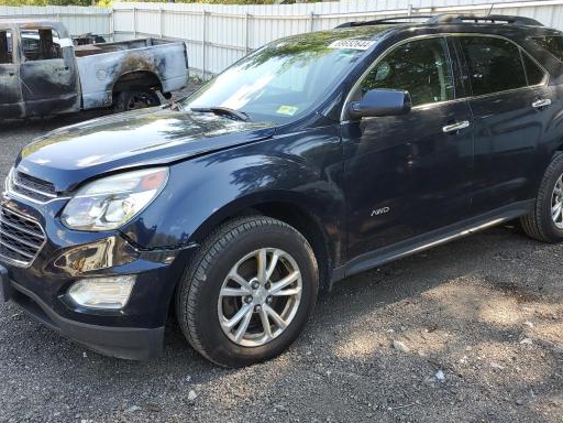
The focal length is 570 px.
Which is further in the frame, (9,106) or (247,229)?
(9,106)

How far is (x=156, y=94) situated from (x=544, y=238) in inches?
323

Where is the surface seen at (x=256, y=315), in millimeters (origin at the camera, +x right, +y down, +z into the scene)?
(-138, 586, 3227)

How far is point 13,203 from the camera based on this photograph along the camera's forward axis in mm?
3150

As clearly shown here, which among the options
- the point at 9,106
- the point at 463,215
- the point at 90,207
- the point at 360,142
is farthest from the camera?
the point at 9,106

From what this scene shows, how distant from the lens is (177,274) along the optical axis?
2.87 meters

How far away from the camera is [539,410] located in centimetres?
280

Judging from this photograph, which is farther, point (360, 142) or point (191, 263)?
point (360, 142)

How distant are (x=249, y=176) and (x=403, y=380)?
1380 millimetres

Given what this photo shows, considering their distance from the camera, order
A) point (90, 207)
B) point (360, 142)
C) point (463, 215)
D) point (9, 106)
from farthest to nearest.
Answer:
1. point (9, 106)
2. point (463, 215)
3. point (360, 142)
4. point (90, 207)

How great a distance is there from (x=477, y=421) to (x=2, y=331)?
113 inches

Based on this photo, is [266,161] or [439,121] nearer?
[266,161]

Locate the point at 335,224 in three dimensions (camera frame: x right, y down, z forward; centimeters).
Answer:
(33, 8, 339)

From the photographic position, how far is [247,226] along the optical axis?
3037mm

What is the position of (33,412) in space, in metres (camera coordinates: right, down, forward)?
(-1.22, 0.99, 2.88)

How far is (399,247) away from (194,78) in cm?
1409

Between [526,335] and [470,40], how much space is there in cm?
214

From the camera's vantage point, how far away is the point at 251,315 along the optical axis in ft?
10.3

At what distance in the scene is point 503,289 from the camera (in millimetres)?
4141

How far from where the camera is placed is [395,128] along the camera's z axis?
358 centimetres

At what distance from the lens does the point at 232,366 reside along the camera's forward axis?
315cm

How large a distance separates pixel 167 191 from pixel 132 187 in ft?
0.58

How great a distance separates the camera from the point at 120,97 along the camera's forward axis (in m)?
10.8
